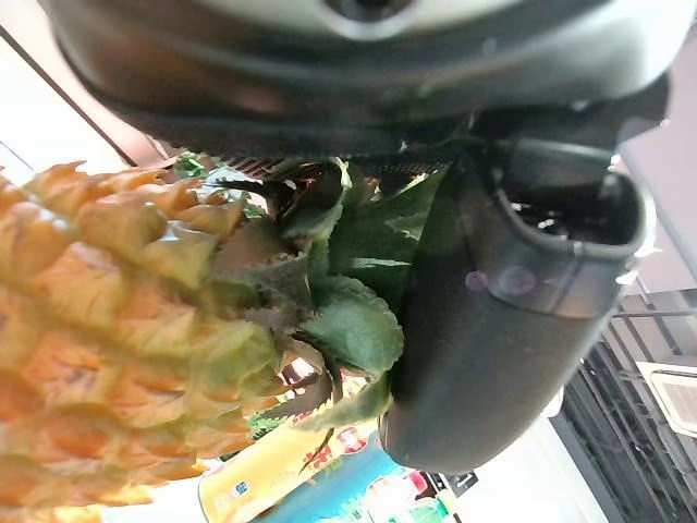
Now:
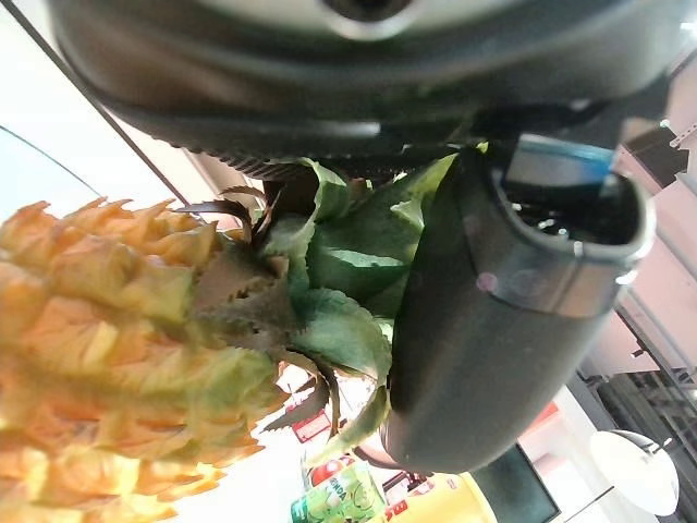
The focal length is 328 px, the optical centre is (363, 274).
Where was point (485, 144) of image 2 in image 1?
on the gripper
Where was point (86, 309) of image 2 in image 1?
moved
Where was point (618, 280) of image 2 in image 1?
on the gripper
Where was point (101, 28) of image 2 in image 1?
on the gripper
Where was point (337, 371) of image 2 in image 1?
on the gripper
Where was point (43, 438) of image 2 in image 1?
moved
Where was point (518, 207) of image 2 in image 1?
on the gripper
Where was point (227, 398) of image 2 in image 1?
moved
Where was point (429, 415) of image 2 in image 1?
on the gripper
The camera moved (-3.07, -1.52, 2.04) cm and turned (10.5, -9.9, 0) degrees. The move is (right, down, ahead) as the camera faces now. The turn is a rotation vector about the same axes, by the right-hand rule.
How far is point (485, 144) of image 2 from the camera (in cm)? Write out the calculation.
Same point in image 1: it moves with the camera, so can't triangulate
Depth: about 5.5 cm
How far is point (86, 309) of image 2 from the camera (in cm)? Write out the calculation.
Same point in image 1: it moved, so can't triangulate
Depth: about 6.9 cm
